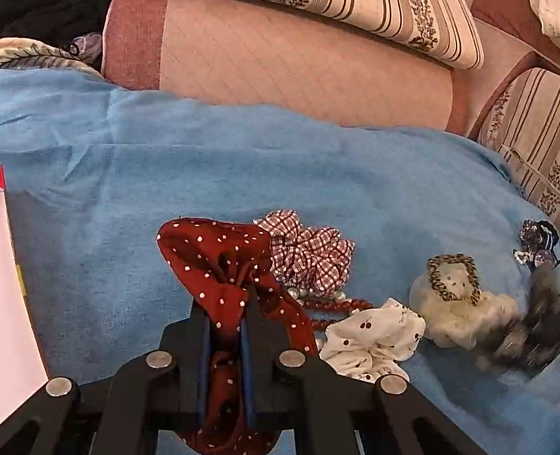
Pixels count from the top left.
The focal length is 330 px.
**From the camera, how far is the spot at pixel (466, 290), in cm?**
26.2

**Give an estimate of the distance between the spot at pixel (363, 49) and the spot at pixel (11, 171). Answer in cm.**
58.1

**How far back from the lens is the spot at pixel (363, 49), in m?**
0.527

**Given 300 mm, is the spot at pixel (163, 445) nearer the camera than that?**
Yes.

